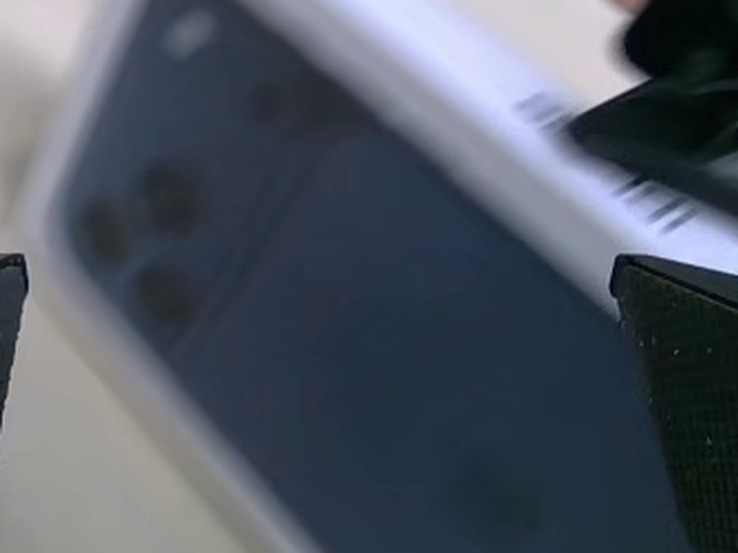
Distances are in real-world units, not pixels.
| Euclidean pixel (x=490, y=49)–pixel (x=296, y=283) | 5.3 cm. |
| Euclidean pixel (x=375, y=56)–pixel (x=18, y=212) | 10.1 cm. |
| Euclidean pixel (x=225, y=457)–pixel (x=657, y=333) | 10.3 cm. |
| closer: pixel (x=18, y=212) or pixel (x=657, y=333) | Pixel (x=657, y=333). |
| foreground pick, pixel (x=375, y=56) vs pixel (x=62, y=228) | Pixel (x=375, y=56). |
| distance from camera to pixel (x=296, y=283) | 15.6 cm. |
